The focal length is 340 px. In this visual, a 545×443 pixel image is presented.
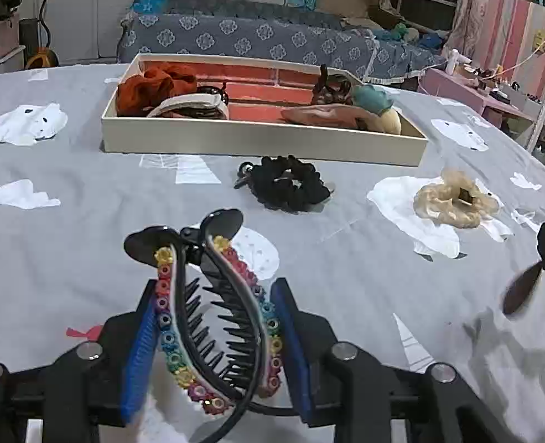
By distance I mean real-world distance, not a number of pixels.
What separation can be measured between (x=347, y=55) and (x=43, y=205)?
1735 mm

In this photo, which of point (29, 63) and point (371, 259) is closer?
point (371, 259)

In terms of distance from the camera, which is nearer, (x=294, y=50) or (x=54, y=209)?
(x=54, y=209)

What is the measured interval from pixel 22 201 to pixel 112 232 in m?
0.083

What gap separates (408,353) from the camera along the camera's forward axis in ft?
0.560

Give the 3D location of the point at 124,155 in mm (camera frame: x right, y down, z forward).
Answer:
(-128, -57, 273)

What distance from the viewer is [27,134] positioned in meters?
0.267

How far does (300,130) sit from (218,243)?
208 mm

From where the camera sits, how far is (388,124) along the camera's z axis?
0.325 metres

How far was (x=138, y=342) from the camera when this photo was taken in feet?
0.253

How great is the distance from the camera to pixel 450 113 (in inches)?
21.71

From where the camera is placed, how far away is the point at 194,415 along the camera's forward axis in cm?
12.7

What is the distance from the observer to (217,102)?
0.294 m

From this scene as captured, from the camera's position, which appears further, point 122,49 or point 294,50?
point 294,50

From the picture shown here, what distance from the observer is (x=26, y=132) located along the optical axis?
10.71 inches

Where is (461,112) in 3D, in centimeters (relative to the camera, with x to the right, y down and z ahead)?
(38.5, -20.5, 58.1)

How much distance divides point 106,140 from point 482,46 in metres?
2.723

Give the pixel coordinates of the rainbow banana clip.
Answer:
(215,310)
